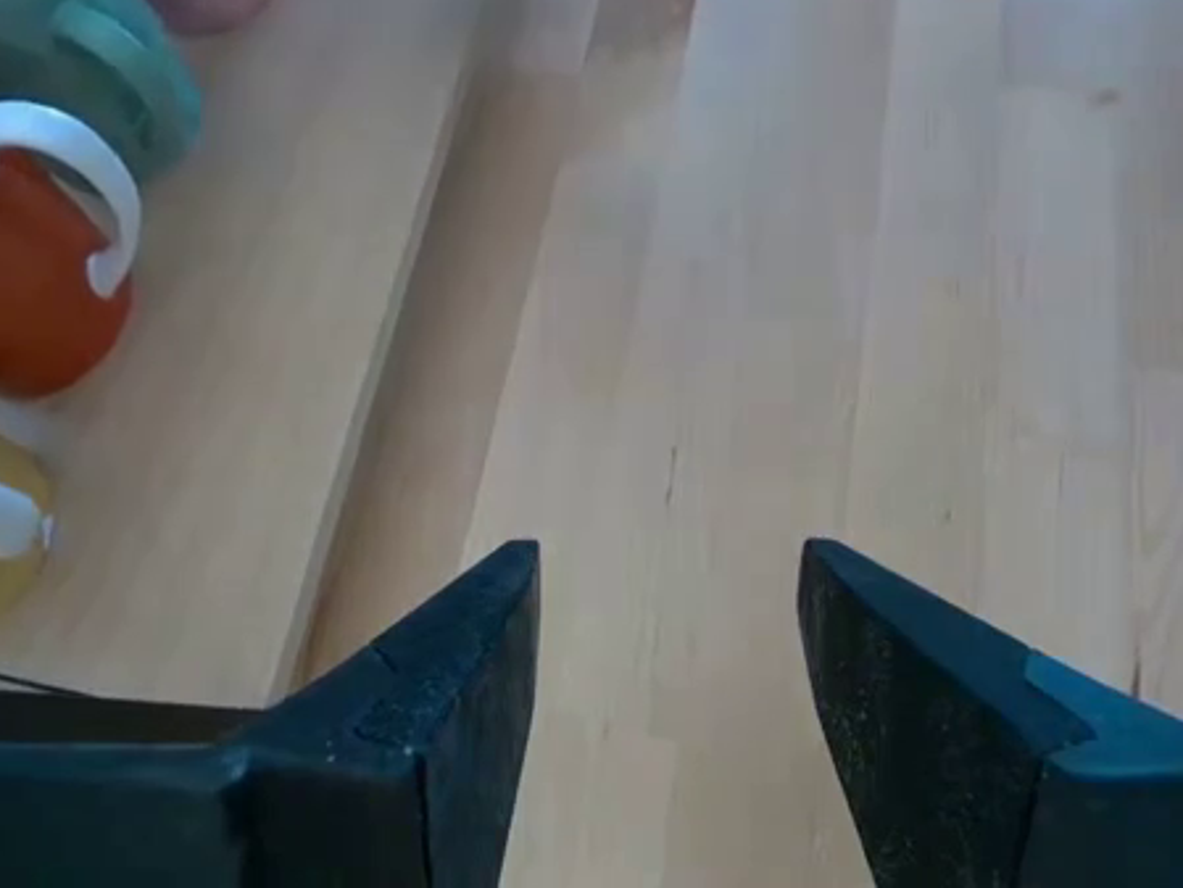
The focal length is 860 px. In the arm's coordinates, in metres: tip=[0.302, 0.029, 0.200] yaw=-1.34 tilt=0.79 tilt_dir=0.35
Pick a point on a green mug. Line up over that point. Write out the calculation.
Green mug: pixel (27, 9)
Spot straight below the gripper: (694, 726)
Gap right in the image ≈ -0.202 m
Gap up in the image ≈ 0.209 m
Image right, in the arm's axes = (cos(yaw), sin(yaw)) = (cos(-1.34), sin(-1.34)) = (0.229, -0.973)
Image up, in the arm's axes = (-sin(yaw), cos(yaw)) = (0.973, 0.229)
Move = gap right × image right + gap up × image up = -0.202 × (0.229, -0.973) + 0.209 × (0.973, 0.229) = (0.157, 0.244) m
New position = tip + move = (0.302, 0.029) + (0.157, 0.244) = (0.459, 0.273) m
Length of the move = √(0.157² + 0.244²) = 0.290 m
Lined up before moving (within 0.02 m)? 0.290 ≥ 0.02, so no
